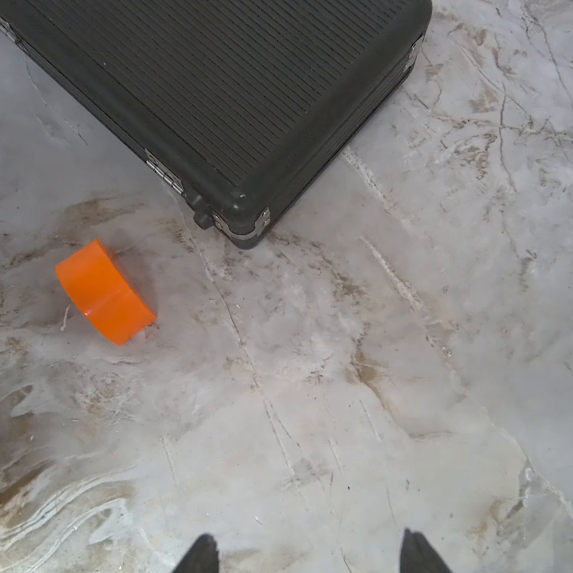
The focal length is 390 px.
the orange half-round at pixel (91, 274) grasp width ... 3.4 centimeters.
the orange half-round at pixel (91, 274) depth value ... 24.5 centimeters.
